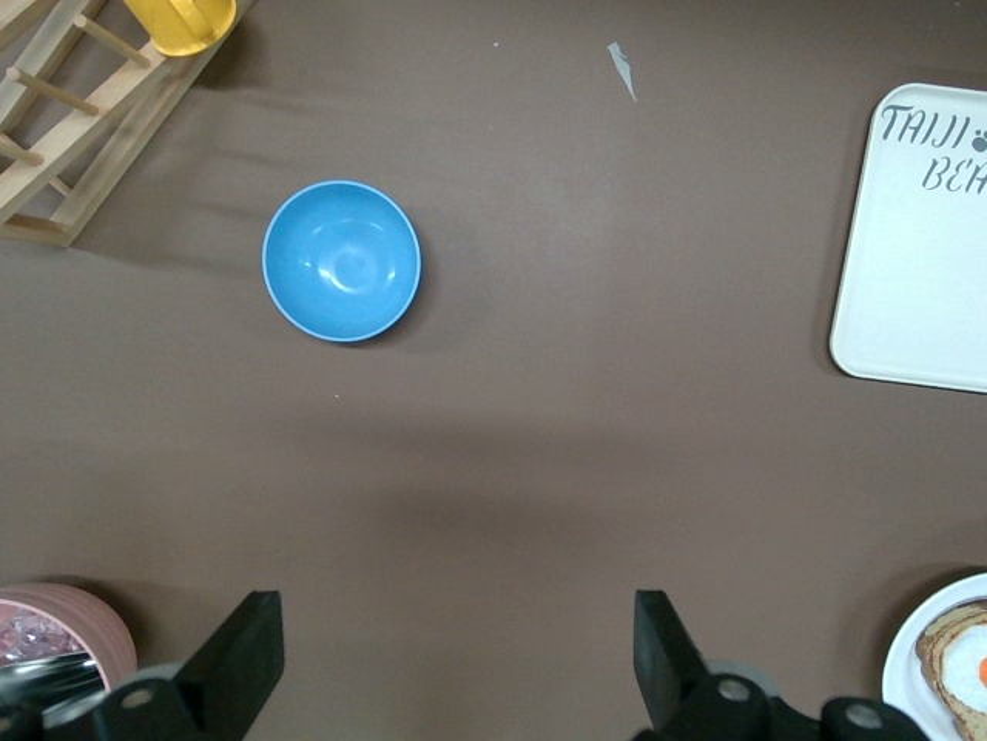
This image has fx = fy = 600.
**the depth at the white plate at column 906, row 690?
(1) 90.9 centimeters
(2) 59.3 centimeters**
(2) 59.3 centimeters

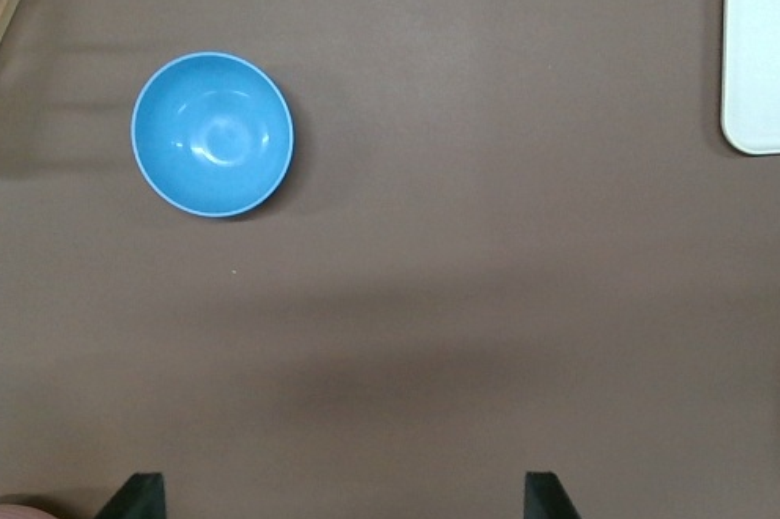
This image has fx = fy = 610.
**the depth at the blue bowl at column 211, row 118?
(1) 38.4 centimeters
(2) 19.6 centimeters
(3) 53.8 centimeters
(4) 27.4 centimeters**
(3) 53.8 centimeters

